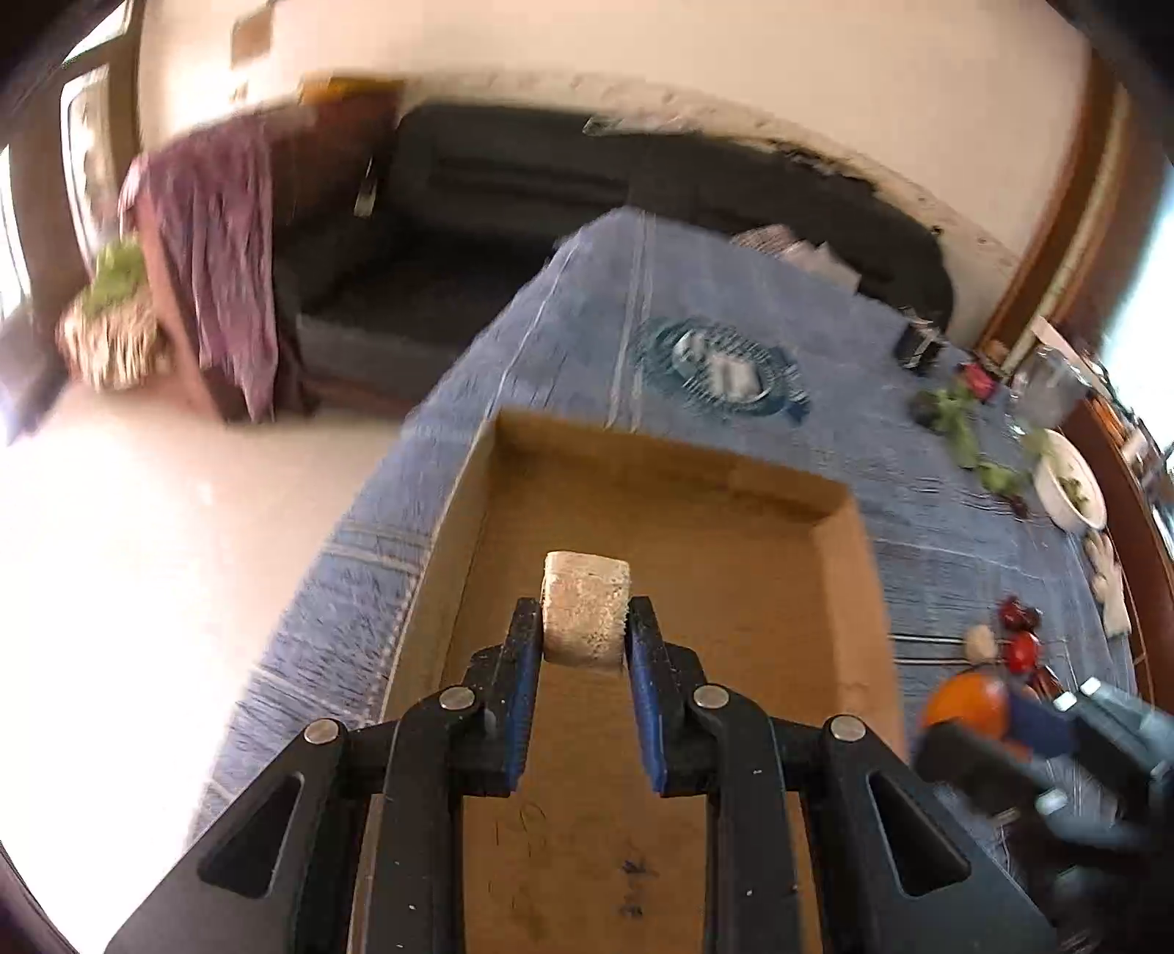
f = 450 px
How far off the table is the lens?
18.9 centimetres
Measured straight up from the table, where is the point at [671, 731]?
11.1 centimetres
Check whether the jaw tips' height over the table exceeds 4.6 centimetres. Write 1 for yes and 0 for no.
1
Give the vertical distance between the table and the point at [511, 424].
3.2 centimetres
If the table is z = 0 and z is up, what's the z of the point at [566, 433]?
3.1 centimetres
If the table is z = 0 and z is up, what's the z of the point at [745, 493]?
1.7 centimetres
